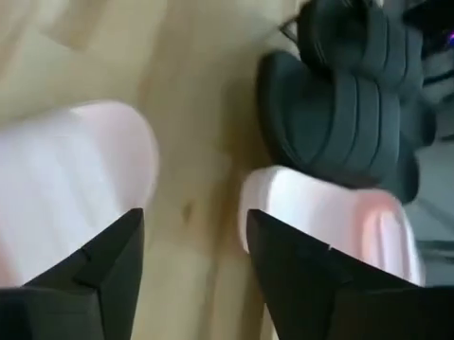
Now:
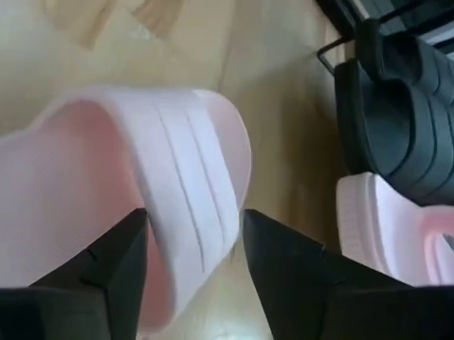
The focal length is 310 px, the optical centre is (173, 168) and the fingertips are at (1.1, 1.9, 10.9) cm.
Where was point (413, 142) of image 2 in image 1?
[332, 131]
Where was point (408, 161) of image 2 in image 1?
[326, 150]
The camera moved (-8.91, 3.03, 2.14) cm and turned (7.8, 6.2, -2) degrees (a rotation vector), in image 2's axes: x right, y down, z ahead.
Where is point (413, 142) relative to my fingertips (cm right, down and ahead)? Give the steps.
Same point in image 1: (332, 131)
Lens distortion: small
With the camera's turn undone = (332, 131) rotated by (-7.8, -6.2, 2) degrees = (291, 179)
Parallax in x = 291 - 413 = -122 px
Pixels from centre = 291 - 173 = 118 px
Depth = (focal length · move right - pixels from centre · move ahead) / parallax = (310 · (-8.91) - 118 · 2.14) / (-122) = (-2762.1 - 252.52) / (-122) = -3014.62 / (-122) = 24.7 cm
Right of the camera ≈ 19.4 cm
Down from the camera ≈ -2.1 cm
Offset = (right, down, depth) - fingertips = (19.4, -2.1, 24.7) - (1.1, 1.9, 10.9) = (18.3, -4.0, 13.8) cm
Between the fingers? no
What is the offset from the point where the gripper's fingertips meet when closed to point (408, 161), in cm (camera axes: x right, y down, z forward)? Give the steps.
Same point in image 1: (326, 150)
Lens distortion: small
With the camera's turn undone = (326, 150) rotated by (-7.8, -6.2, 2) degrees = (286, 197)
Parallax in x = 286 - 408 = -122 px
Pixels from centre = 286 - 173 = 113 px
Depth = (focal length · move right - pixels from centre · move ahead) / parallax = (310 · (-8.91) - 113 · 2.14) / (-122) = (-2762.1 - 241.82) / (-122) = -3003.92 / (-122) = 24.6 cm
Right of the camera ≈ 18.9 cm
Down from the camera ≈ -0.6 cm
Offset = (right, down, depth) - fingertips = (18.9, -0.6, 24.6) - (1.1, 1.9, 10.9) = (17.8, -2.5, 13.7) cm
Between the fingers? no
